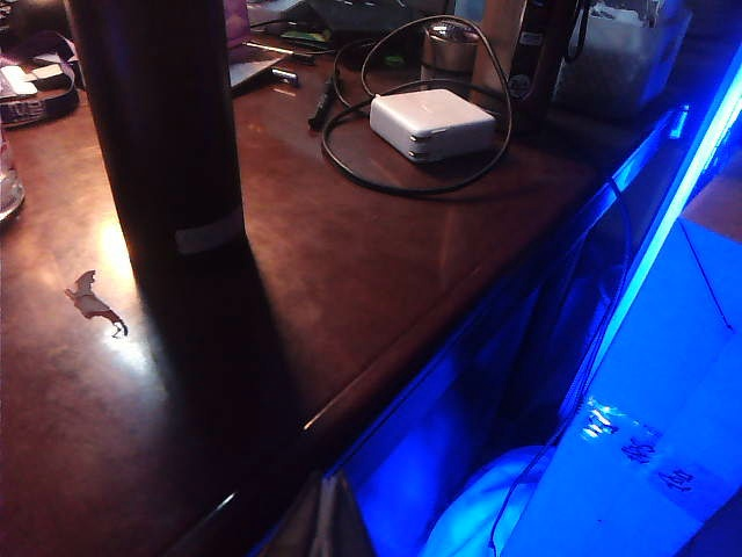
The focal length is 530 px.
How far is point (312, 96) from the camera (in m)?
0.514
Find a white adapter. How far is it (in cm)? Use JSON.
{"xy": [431, 124], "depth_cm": 41.0}
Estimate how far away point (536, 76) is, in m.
0.456
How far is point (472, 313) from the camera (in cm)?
29.7
